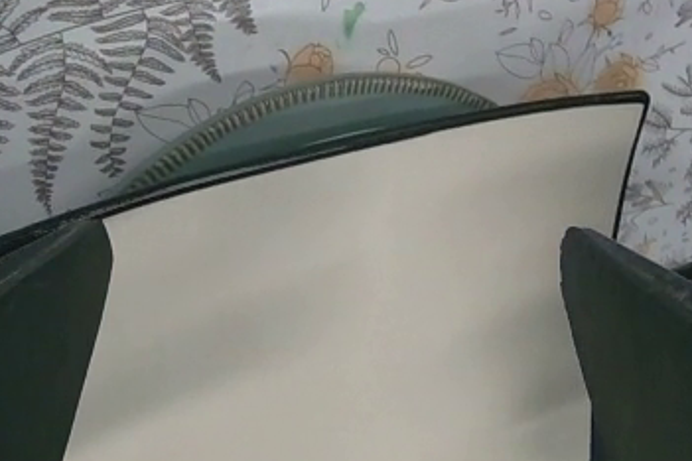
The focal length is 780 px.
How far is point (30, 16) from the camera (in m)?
0.220
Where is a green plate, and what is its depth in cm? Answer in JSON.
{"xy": [286, 123], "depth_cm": 22.0}
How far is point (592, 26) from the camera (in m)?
0.325
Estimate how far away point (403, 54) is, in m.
0.284
